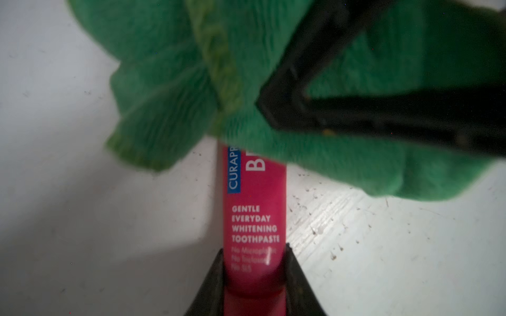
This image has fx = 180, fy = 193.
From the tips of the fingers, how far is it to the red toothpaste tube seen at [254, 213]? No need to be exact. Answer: 1 in
